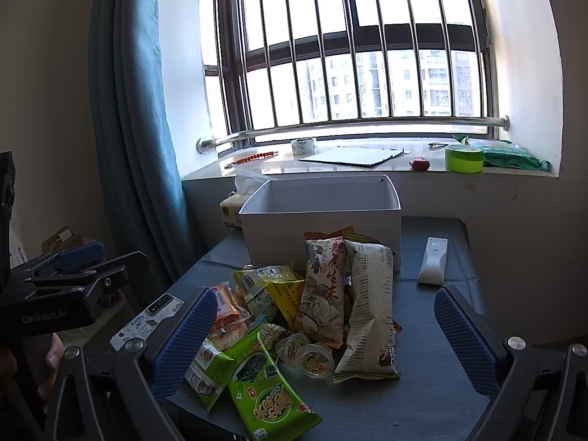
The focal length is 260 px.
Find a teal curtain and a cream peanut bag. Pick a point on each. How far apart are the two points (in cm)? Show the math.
Teal curtain: at (137, 110), depth: about 58.8 cm
Cream peanut bag: at (323, 293), depth: about 31.7 cm
Gap in the image plane: about 68.5 cm
Depth gap = 58.8 - 31.7 = 27.1 cm
Distance = sqrt(gap in the image plane^2 + depth gap^2) = sqrt(68.5^2 + 27.1^2) = 73.7 cm
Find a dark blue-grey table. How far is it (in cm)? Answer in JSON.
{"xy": [413, 407], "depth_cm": 21.4}
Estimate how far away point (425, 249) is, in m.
0.471
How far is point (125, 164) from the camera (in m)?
0.658
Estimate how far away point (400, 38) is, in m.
0.826
